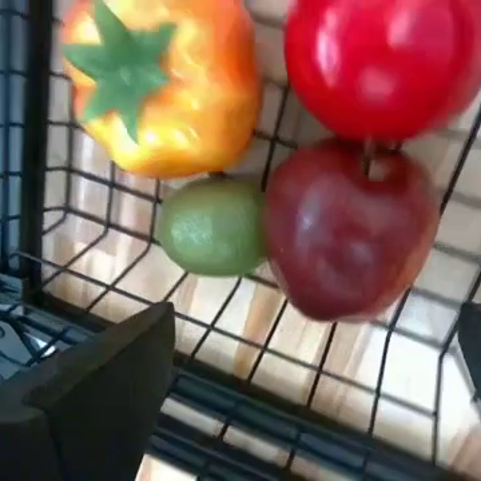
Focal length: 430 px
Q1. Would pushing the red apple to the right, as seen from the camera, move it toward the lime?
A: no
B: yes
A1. A

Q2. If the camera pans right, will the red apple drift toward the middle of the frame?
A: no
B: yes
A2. B

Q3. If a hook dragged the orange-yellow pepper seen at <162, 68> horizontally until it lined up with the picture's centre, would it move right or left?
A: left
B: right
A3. B

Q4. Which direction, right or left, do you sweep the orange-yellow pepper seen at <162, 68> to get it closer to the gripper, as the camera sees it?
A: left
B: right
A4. B

